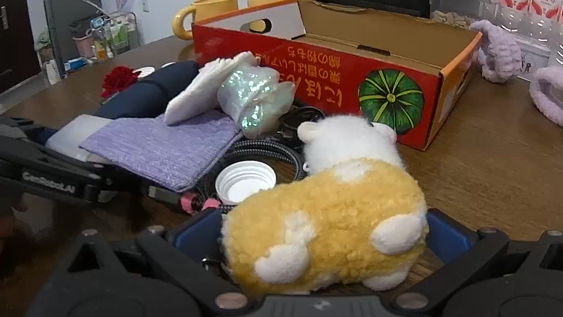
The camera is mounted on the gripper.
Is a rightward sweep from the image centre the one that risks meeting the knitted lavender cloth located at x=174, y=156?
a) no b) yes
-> a
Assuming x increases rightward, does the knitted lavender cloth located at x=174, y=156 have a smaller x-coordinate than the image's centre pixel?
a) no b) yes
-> b
